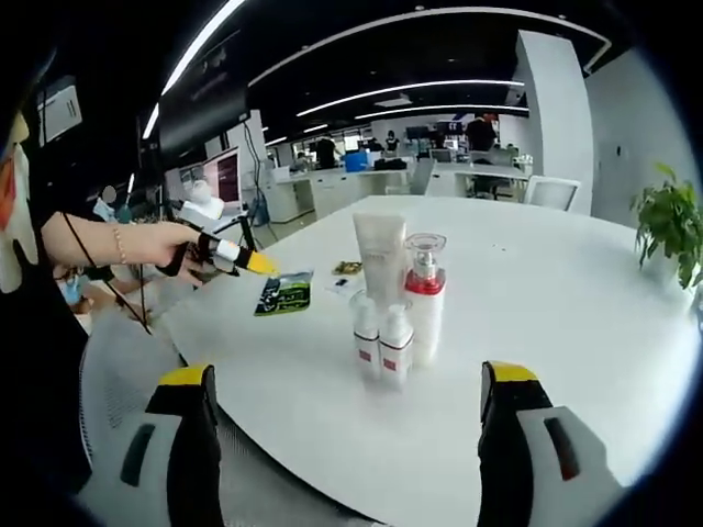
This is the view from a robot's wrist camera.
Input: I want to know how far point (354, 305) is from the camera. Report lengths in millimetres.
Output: 221 millimetres
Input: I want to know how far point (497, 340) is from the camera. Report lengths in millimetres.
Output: 272 millimetres
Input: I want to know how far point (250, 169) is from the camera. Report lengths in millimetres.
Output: 3969 millimetres
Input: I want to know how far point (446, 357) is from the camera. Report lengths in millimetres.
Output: 273 millimetres
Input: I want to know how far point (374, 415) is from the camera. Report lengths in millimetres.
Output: 219 millimetres
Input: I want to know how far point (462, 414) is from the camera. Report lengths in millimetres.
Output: 193 millimetres
